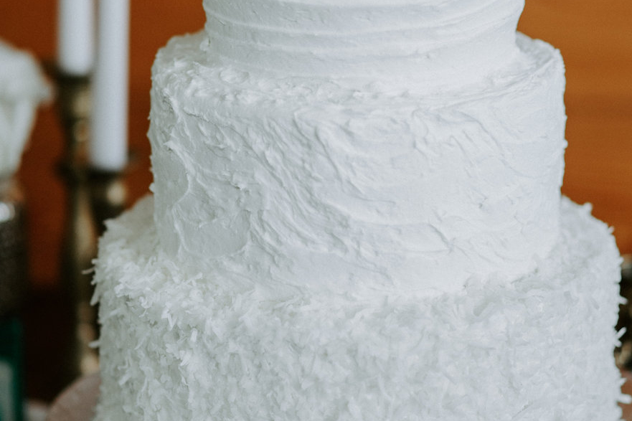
Question: Is it the brass candlestick at pixel (82, 217) or the white wedding cake at pixel (355, 171) that's farther from the camera?
Answer: the brass candlestick

Question: Guess how far pixel (416, 396) is from the lens. Round it.
Answer: ~33 in

Question: Need depth of pixel (374, 419) from the camera. Round it.
Answer: ~33 in

Question: How far off is pixel (199, 191) from whoever took this picture? Round it.
Answer: ~34 in

Question: So how far is the white wedding cake at pixel (355, 171) from the brass candlestick at pixel (82, 217)? Round it.
Answer: ~14 in

